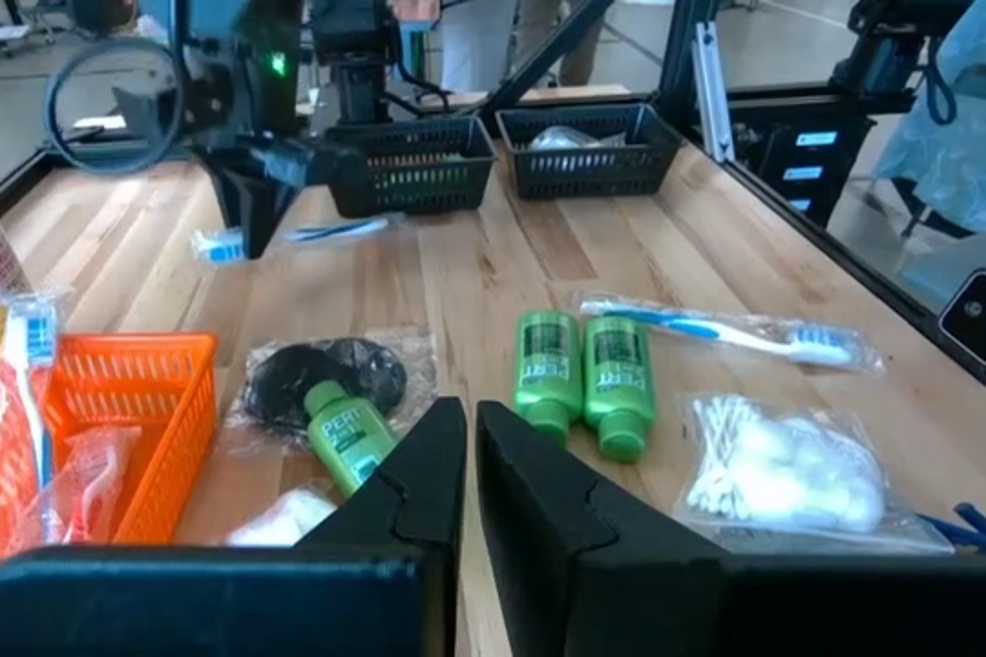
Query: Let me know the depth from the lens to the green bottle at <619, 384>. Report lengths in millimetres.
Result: 323 mm
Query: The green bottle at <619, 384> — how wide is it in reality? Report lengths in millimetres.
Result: 36 mm
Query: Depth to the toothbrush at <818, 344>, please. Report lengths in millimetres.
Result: 355 mm
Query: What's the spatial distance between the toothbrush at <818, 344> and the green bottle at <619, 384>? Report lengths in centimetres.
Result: 13.8 cm
